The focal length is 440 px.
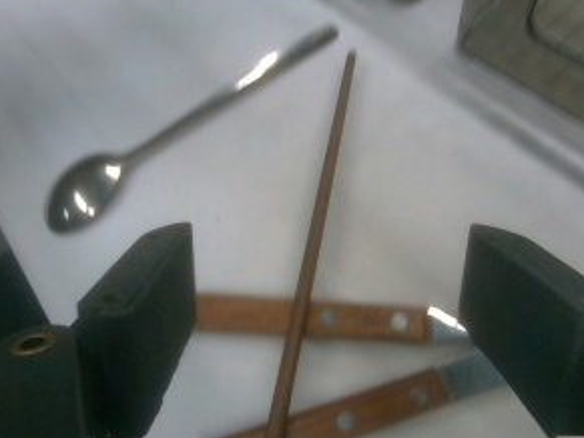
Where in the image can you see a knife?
[316, 318]

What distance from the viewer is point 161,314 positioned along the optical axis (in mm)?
77

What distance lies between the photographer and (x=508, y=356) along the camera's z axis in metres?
0.083

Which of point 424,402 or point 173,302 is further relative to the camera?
point 424,402

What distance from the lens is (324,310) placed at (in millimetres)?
170

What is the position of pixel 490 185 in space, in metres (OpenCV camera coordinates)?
(0.086, -0.014, 0.188)

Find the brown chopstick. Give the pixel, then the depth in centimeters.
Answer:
(316, 230), 19.5 centimeters

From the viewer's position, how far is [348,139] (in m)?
0.211

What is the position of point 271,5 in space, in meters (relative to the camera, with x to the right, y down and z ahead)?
(-0.012, -0.124, 0.253)

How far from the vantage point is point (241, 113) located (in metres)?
0.229

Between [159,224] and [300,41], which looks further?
[300,41]

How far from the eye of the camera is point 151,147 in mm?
232

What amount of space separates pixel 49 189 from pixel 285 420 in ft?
0.573

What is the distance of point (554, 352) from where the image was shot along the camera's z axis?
7.1cm

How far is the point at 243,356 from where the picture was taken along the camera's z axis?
18.1 cm

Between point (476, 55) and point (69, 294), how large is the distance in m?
0.227

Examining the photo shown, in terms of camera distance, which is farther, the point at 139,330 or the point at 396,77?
the point at 396,77

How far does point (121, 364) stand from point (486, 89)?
0.201 m

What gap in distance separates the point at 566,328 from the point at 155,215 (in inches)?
7.29
